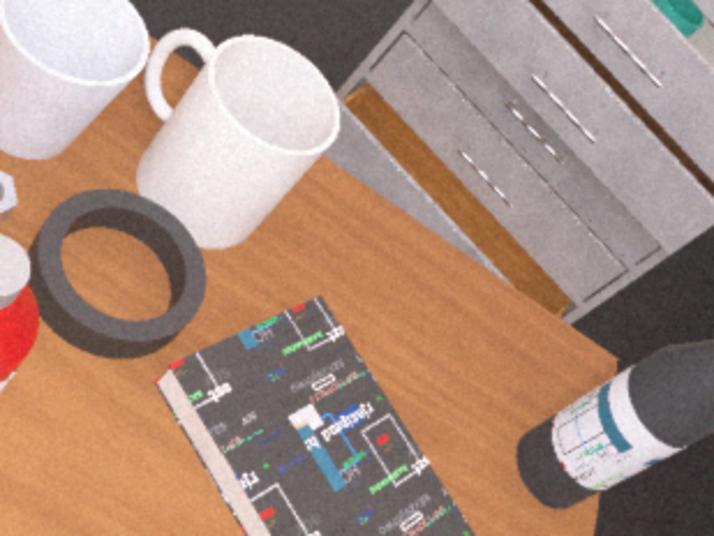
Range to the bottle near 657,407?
Roughly 0.649 meters
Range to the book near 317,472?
Roughly 0.631 meters
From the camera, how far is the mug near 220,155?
Roughly 0.628 meters
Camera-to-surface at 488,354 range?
Roughly 0.788 meters
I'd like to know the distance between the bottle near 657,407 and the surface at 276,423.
Roughly 0.231 meters
